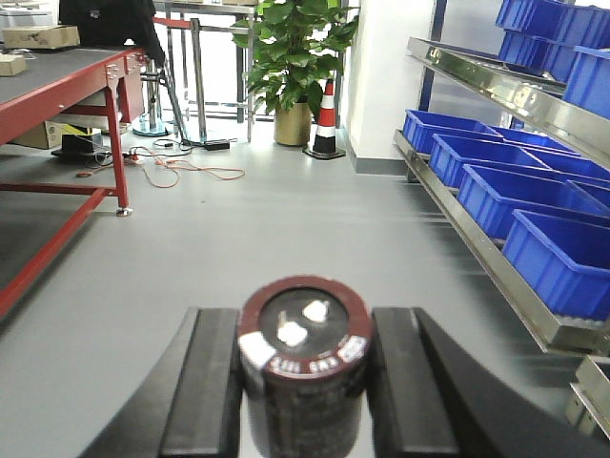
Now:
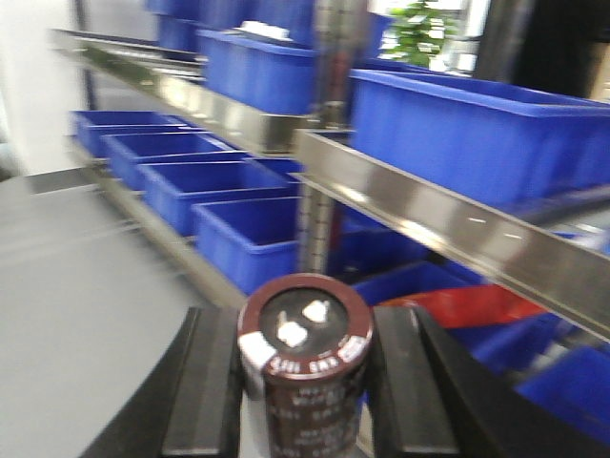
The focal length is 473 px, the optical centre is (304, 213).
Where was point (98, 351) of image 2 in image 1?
[206, 303]
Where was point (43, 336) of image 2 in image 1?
[163, 285]
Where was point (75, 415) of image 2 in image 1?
hidden
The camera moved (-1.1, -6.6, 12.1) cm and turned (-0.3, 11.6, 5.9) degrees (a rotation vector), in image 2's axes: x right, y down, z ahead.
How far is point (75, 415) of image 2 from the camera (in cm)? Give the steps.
Match in image 1: hidden, so can't triangulate
Estimated depth: about 136.9 cm
